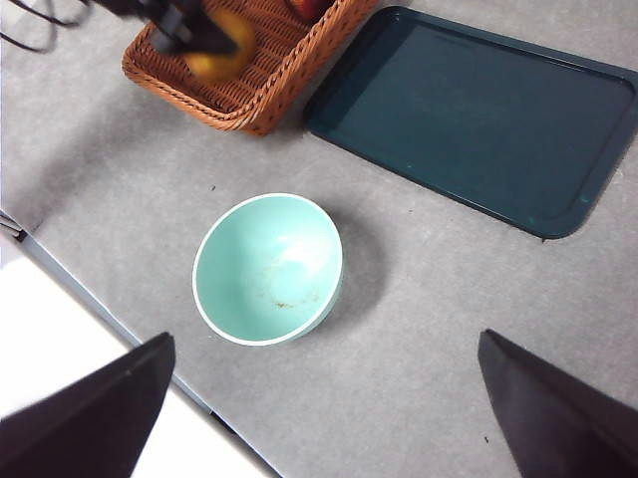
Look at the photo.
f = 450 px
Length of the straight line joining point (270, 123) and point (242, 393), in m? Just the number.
0.250
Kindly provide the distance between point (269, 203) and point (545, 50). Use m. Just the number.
0.277
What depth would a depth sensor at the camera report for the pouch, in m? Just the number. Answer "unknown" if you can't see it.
unknown
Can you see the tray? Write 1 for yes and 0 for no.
1
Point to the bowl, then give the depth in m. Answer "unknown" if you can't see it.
(266, 269), 0.397 m
